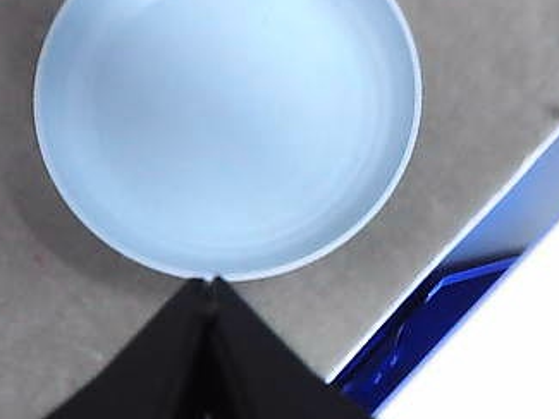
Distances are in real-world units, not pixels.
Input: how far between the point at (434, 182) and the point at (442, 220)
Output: approximately 20 mm
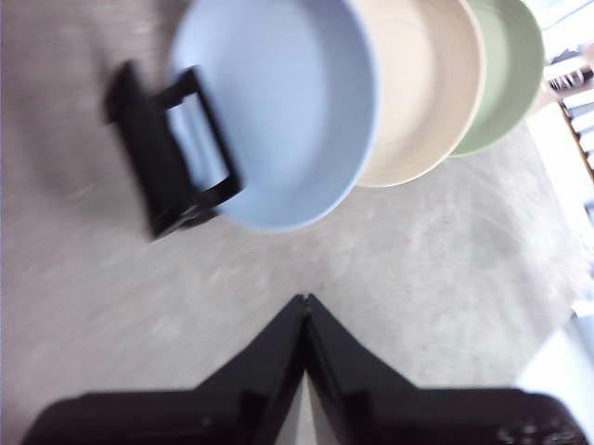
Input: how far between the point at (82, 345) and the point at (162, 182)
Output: approximately 134 mm
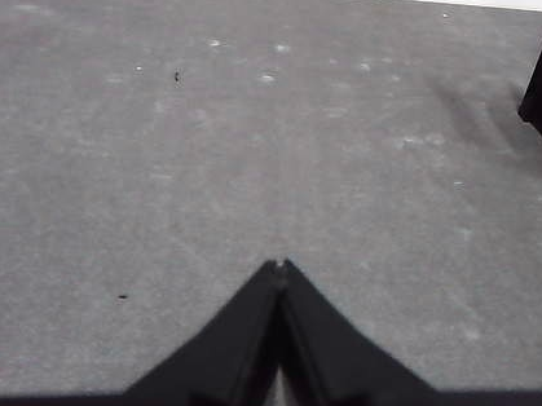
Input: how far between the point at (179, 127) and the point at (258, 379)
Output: approximately 329 mm
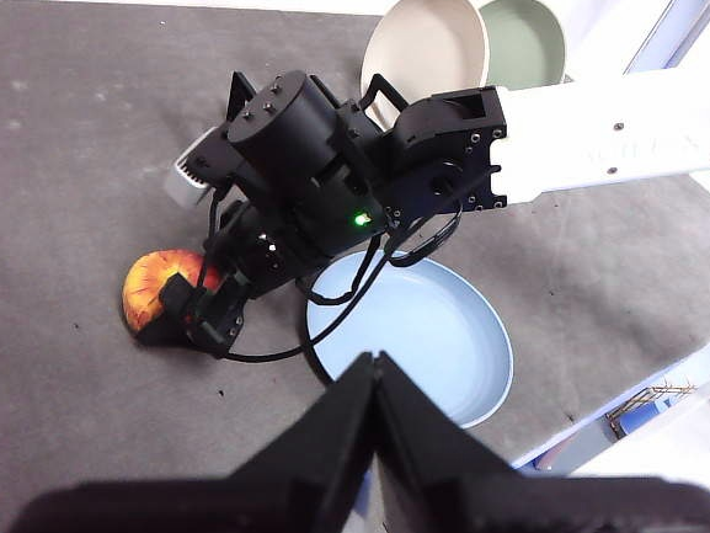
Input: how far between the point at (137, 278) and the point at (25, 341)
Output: approximately 94 mm
